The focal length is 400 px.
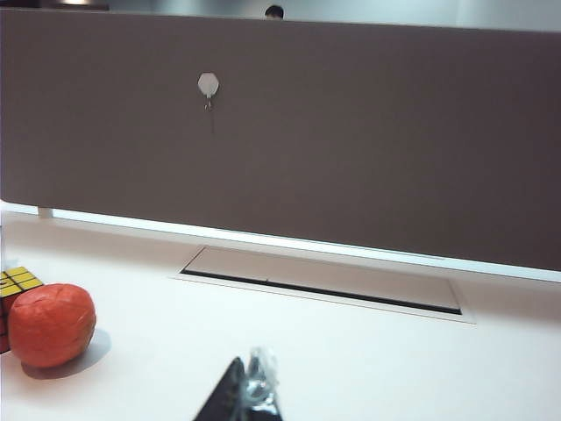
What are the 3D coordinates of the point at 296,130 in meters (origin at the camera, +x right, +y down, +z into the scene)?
(0.017, -0.116, 0.587)

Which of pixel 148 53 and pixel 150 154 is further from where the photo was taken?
pixel 150 154

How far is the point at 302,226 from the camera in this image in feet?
2.08

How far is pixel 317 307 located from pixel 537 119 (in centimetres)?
38.0

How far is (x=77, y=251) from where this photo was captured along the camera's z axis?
600 millimetres

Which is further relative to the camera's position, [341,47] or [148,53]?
[148,53]

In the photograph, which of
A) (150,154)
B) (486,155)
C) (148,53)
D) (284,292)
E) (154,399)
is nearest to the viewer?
(154,399)

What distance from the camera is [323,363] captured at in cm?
39.4

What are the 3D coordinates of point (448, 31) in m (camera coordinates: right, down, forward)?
(0.210, -0.229, 0.516)

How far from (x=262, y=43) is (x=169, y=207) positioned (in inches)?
11.75

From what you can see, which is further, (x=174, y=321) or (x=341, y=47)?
(x=341, y=47)

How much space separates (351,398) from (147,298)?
10.64 inches

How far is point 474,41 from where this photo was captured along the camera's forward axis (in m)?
0.51

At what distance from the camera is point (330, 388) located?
36.1cm

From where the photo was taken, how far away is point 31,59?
0.62m

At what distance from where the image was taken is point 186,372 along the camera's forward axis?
1.219 ft

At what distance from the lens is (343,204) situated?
610 mm

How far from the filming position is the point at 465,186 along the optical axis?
1.870 ft

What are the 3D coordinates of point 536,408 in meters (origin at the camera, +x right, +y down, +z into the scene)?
(0.223, 0.177, 0.353)

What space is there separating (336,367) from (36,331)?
0.883 ft

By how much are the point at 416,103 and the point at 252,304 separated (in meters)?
0.35

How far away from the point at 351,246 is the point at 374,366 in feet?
0.89

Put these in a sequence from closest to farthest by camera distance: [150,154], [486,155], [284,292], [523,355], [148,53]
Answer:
[523,355], [284,292], [486,155], [148,53], [150,154]
